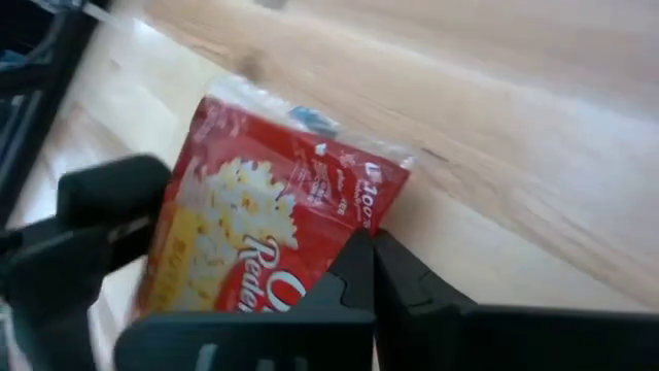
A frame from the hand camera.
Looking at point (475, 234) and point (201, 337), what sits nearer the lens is point (201, 337).
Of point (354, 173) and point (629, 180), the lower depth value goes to point (629, 180).
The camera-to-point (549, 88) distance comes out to 95 millimeters.
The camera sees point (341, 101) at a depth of 151 millimeters.
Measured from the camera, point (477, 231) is 97 millimeters away.
